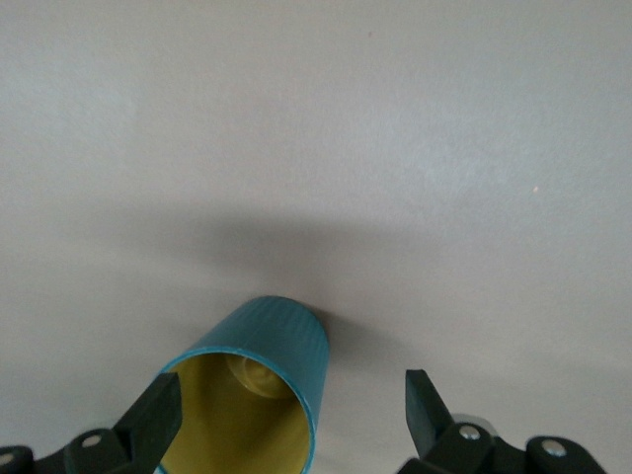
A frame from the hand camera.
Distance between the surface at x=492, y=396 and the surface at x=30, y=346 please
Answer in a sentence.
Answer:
Going straight from the surface at x=492, y=396 to the surface at x=30, y=346 covers 0.331 m.
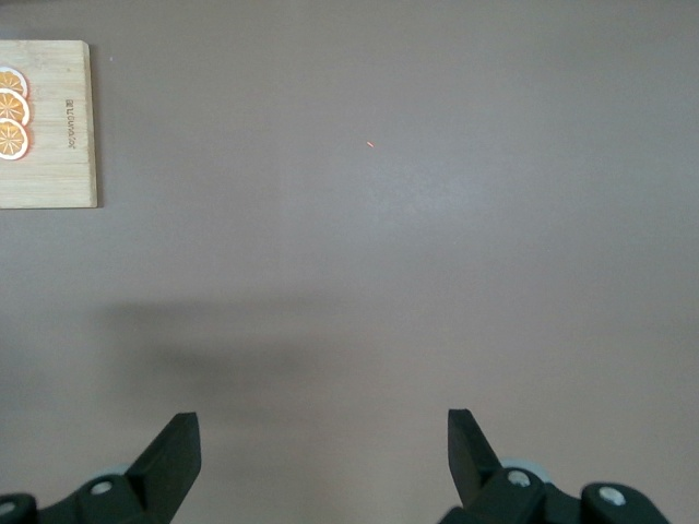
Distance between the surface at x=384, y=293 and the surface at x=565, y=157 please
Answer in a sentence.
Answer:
Going straight from the surface at x=384, y=293 to the surface at x=565, y=157 covers 0.339 m.
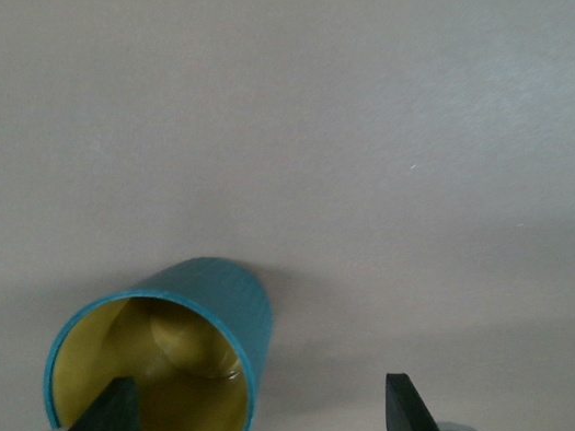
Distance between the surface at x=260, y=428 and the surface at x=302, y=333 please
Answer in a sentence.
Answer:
Going straight from the surface at x=260, y=428 to the surface at x=302, y=333 covers 0.064 m.
